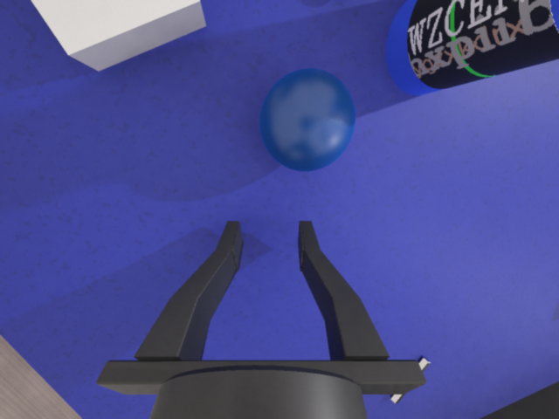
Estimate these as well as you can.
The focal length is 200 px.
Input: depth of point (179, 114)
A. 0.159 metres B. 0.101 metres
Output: B. 0.101 metres
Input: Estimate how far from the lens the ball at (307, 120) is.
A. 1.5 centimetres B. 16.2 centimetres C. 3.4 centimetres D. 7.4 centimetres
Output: D. 7.4 centimetres
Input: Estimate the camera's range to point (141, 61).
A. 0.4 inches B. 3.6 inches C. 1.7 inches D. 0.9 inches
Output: B. 3.6 inches
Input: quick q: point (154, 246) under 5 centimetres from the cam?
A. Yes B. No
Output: B. No
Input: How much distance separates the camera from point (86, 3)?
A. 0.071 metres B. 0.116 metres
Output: A. 0.071 metres
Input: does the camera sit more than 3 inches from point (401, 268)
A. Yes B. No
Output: A. Yes
